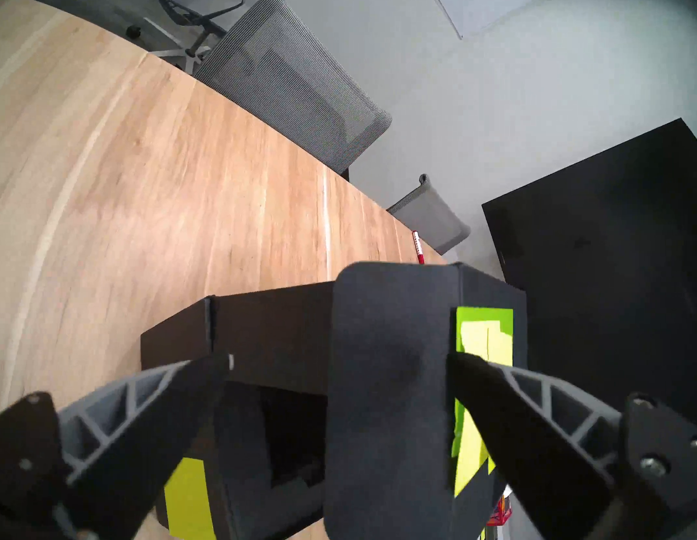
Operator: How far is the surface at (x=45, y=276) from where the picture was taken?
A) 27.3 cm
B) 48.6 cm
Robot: A
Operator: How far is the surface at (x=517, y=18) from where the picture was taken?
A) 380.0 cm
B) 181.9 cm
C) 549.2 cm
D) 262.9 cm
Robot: B
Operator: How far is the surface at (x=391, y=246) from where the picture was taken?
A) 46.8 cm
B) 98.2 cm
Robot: B
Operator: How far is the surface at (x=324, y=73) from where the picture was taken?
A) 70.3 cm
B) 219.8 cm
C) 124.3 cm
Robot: A
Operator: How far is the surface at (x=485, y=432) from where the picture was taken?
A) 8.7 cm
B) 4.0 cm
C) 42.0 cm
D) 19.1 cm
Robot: A
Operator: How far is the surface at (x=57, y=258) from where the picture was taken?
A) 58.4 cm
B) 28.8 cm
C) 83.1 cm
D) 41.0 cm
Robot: B
